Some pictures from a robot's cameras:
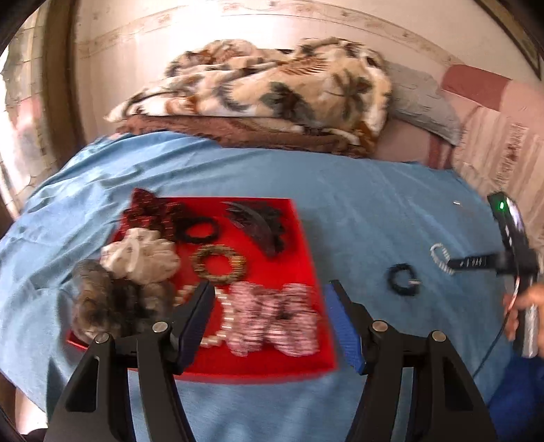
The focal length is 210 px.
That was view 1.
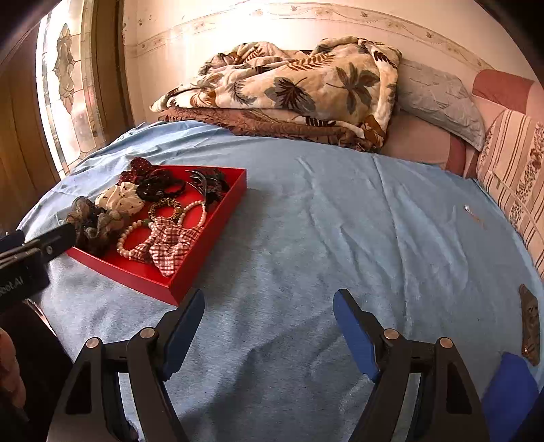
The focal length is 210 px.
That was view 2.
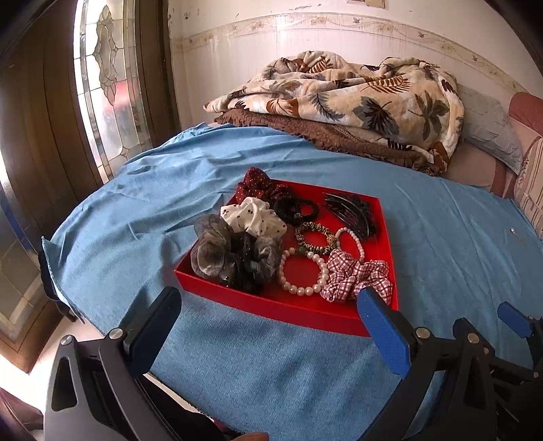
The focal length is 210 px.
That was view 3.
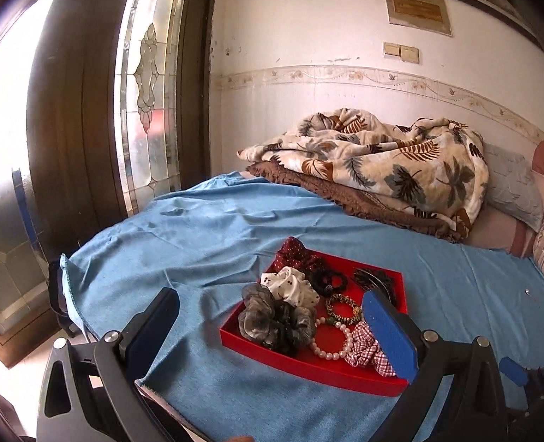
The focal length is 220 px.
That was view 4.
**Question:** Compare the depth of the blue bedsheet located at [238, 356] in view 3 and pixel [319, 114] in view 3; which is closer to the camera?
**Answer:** The blue bedsheet located at [238, 356] in view 3 is nearer the lens.

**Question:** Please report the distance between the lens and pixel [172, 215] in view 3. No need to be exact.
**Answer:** Its depth is about 33 cm.

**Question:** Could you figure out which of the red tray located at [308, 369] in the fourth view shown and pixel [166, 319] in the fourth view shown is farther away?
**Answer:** The red tray located at [308, 369] in the fourth view shown, it's more distant.

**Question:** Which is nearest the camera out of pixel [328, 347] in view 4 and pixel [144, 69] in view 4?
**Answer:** The nearer one is pixel [328, 347] in view 4.

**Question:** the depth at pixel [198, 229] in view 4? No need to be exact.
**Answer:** It's roughly 53 cm from the lens.

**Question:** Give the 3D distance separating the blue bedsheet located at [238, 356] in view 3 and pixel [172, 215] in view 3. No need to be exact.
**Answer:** approx 26 cm

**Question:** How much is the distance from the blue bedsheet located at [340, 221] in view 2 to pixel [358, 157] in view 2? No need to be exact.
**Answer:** Just about 28 cm.

